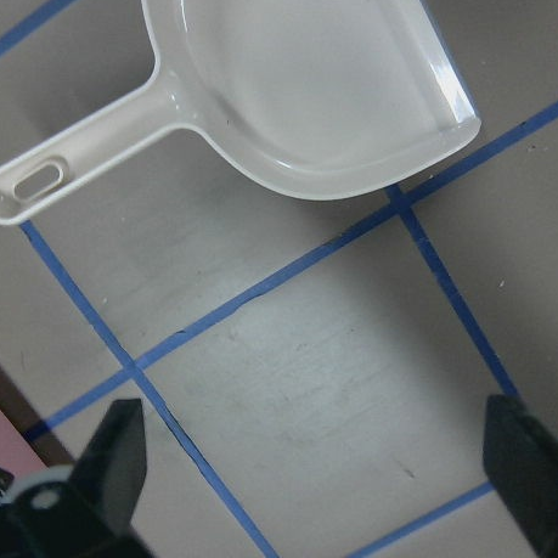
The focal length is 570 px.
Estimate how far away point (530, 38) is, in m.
0.378
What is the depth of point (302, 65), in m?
0.378
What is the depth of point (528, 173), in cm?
39.9
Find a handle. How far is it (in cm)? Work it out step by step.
Location: (49, 172)
Opposite edges: (66, 128), (95, 176)
Apparent size = sqrt((95 - 66)**2 + (176 - 128)**2) = 56 px
Actual size ~ 3.0 cm
Depth = focal length * actual size / apparent size = 570 * 3.0 / 56 = 30.5 cm
